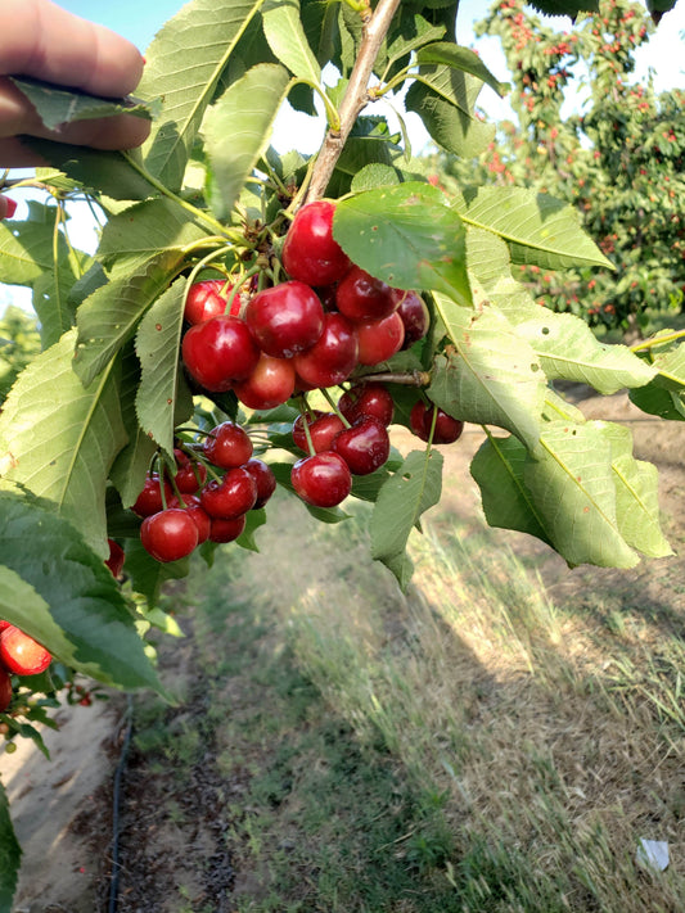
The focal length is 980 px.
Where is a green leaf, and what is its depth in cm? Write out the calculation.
Location: (161, 365)
Opposite edges: (157, 443), (176, 280)
Apparent span = sqrt((176 - 157)^2 + (443 - 280)^2) = 164 px
Physical span: about 5.3 cm
Distance = focal length * physical span / apparent span = 980 * 5.3 / 164 = 31.7 cm
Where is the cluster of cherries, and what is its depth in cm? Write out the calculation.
Location: (280, 370)
Opposite edges: (170, 560), (365, 272)
Apparent span = sqrt((365 - 170)^2 + (560 - 272)^2) = 348 px
Physical span: about 11.3 cm
Distance = focal length * physical span / apparent span = 980 * 11.3 / 348 = 31.8 cm
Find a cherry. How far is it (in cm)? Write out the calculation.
Location: (314, 247)
Opposite edges: (311, 203), (316, 285)
Apparent span = sqrt((316 - 311)^2 + (285 - 203)^2) = 82 px
Physical span: about 2.4 cm
Distance = focal length * physical span / apparent span = 980 * 2.4 / 82 = 28.7 cm
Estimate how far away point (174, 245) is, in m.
0.328
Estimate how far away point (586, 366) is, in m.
0.352
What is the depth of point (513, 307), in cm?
33.3
